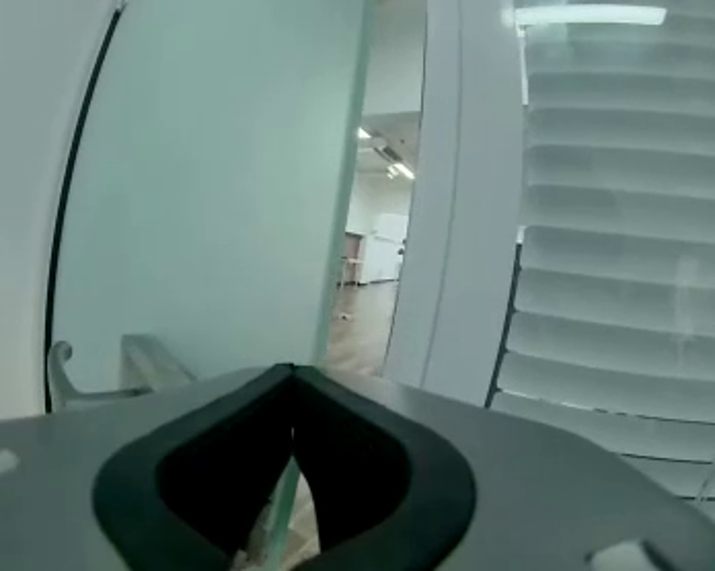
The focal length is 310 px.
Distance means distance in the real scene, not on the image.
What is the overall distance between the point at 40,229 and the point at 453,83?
1009 mm

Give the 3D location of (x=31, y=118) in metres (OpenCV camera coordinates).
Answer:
(-0.899, -0.429, 0.489)

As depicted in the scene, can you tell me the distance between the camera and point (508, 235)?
0.136 m

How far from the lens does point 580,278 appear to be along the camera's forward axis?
126 millimetres

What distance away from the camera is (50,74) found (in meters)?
0.480

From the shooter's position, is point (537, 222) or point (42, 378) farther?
point (42, 378)

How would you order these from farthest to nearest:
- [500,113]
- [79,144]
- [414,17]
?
1. [414,17]
2. [79,144]
3. [500,113]

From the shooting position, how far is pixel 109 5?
1.574 ft

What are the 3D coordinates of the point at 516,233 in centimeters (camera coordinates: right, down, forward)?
(7.2, -2.1, 13.5)

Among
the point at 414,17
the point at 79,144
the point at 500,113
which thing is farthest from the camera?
the point at 414,17

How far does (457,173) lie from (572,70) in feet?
0.256

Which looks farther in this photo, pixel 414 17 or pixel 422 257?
pixel 414 17

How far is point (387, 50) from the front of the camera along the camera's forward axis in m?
1.870

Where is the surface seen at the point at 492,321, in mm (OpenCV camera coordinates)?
(60, 17, 141)

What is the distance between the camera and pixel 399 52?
183.7 centimetres

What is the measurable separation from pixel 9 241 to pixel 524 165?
3.627 ft

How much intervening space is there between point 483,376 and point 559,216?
78mm

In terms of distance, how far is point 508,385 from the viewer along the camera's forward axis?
0.141 m

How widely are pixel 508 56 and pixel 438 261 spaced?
110mm

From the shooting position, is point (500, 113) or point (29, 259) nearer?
point (500, 113)

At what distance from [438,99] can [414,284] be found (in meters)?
0.095

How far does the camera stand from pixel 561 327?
130 mm

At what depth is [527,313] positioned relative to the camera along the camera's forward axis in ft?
0.447
